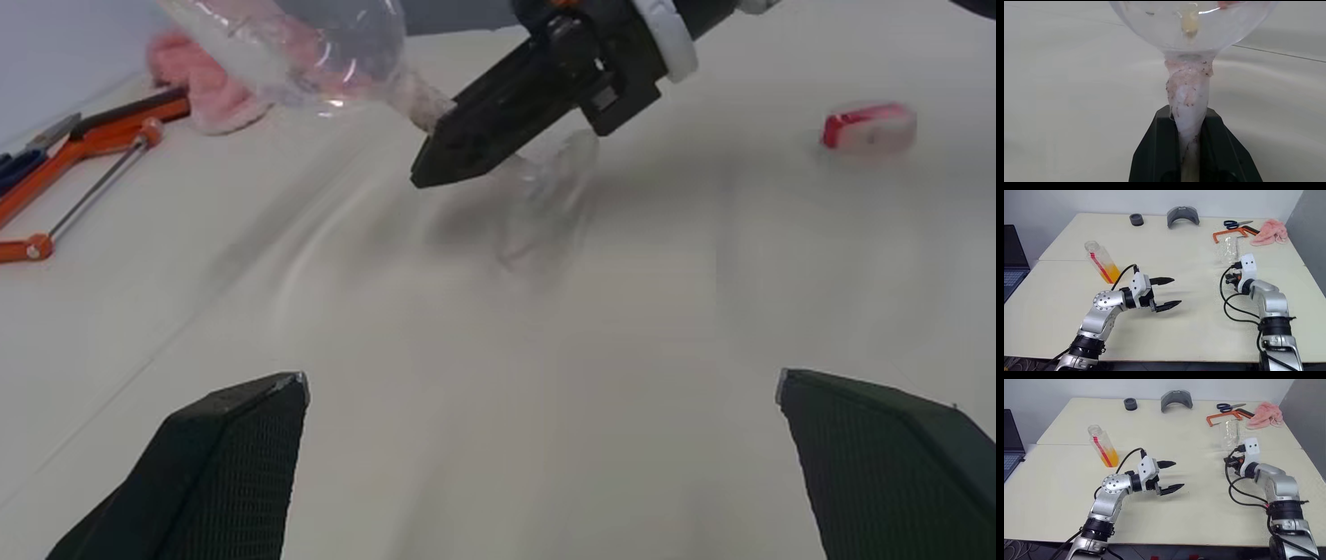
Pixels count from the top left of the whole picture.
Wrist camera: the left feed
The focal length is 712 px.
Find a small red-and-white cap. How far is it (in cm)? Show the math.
Position in the image: (865, 128)
Edge pixels: (868, 105), (868, 153)
Size in pixels = 153 - 105 = 48 px
Physical size ~ 2.3 cm
Depth = focal length * physical size / size in pixels = 712 * 2.3 / 48 = 34.1 cm
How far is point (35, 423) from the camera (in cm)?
28.9
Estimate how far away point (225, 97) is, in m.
0.576
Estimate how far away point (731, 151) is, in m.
0.360
